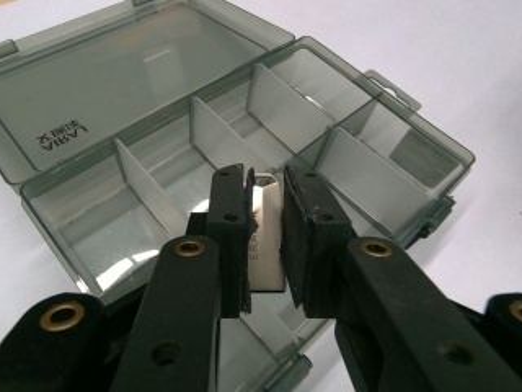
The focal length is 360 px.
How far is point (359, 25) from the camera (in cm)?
31.9
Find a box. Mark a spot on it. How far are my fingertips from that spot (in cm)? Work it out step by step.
Where the fingertips would meet: at (273, 202), depth ≈ 11.2 cm
Box: at (160, 92), depth ≈ 24.4 cm
Forward = object depth - fingertip depth = 24.4 - 11.2 = 13.2 cm
Right of the fingertips ≈ -6.6 cm
Down from the fingertips ≈ -7.3 cm
Straight-line distance = √(forward² + right² + down²) = √(13.2² + (-6.6)² + (-7.3)²) = 16.5 cm
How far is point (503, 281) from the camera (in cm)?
20.2
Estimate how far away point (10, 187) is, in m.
0.19
